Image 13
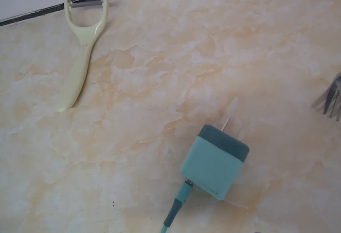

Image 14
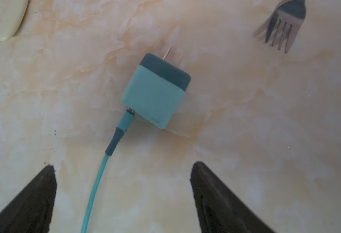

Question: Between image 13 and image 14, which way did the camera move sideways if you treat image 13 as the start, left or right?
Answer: right

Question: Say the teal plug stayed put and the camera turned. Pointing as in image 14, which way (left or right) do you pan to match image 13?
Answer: left

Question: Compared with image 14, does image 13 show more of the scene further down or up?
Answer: up

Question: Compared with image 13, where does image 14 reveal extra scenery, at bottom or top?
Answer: bottom

